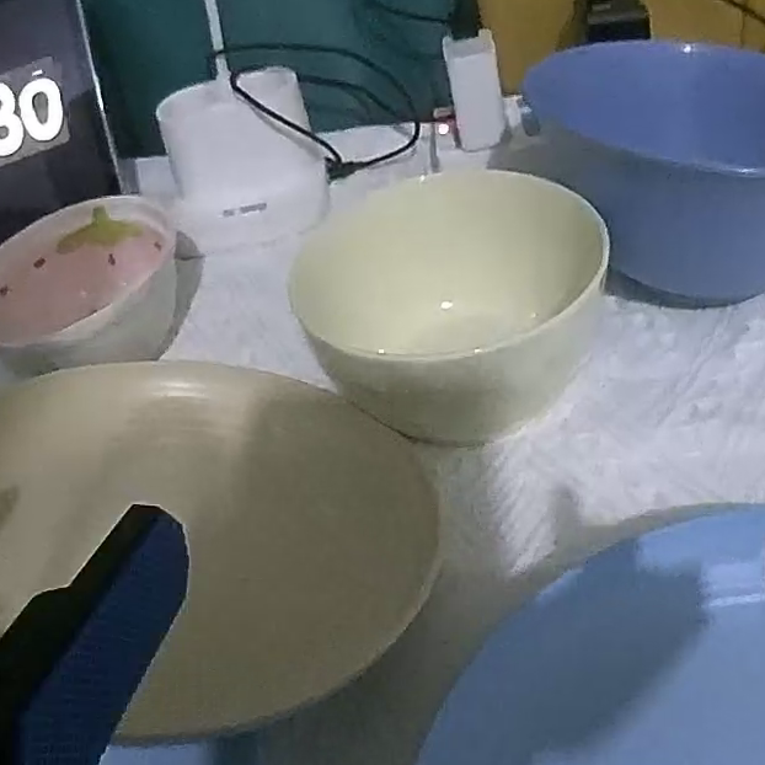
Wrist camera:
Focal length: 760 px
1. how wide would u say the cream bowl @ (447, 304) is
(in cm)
11.5
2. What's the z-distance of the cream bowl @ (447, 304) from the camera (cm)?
33.8
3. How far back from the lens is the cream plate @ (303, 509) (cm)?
26.2
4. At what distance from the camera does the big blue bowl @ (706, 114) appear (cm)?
36.6
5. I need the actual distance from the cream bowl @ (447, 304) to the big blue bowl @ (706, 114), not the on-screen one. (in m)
0.164
